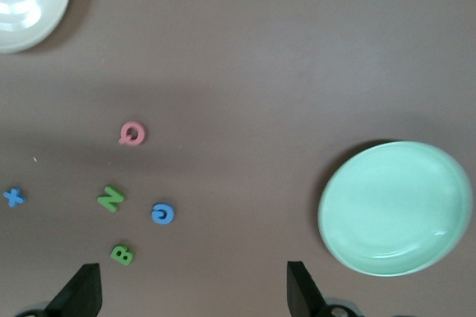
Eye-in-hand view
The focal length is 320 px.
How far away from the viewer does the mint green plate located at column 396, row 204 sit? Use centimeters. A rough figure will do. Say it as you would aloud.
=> forty-five centimetres
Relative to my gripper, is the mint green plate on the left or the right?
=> right
